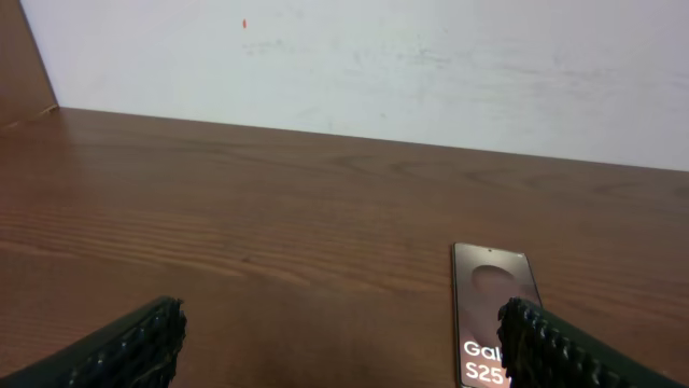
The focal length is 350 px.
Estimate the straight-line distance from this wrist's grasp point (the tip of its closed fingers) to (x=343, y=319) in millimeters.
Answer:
210

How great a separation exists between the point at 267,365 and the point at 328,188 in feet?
0.844

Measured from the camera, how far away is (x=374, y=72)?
56.4 centimetres

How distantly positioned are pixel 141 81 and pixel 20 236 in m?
0.347

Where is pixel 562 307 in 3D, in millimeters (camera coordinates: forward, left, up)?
(319, -199, -104)

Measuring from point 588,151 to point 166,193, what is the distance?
2.239ft

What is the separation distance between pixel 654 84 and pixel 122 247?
77.7cm

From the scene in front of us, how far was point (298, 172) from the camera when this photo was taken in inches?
19.66

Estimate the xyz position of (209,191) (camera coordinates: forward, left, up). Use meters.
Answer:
(0.441, 0.174, 0.004)

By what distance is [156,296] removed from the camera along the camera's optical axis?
0.979 feet

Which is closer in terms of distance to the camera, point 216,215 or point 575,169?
point 216,215

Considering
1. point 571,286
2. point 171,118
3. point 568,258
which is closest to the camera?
point 571,286

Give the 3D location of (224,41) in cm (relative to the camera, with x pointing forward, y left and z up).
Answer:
(55.4, 19.5, 24.3)

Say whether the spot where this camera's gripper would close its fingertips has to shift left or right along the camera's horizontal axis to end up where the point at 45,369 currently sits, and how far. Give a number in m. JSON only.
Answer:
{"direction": "left", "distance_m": 0.051}

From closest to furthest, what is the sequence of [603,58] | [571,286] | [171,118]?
[571,286], [603,58], [171,118]

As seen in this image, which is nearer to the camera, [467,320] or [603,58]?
[467,320]

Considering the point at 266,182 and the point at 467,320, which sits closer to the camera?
the point at 467,320

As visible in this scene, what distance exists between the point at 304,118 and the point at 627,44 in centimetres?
51.5

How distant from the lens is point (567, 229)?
0.432 meters

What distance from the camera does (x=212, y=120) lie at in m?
0.629

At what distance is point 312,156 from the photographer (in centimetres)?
54.2

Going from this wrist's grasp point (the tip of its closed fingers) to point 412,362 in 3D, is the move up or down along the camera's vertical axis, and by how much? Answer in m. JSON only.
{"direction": "down", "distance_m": 0.094}

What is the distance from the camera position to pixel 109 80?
1.972ft

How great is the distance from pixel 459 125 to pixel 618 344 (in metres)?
0.398

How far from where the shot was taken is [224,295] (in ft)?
0.998

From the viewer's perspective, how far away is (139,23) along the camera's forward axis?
54.8 cm

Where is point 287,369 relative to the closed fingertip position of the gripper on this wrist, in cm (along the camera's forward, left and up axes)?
(15.7, 4.2, -9.3)
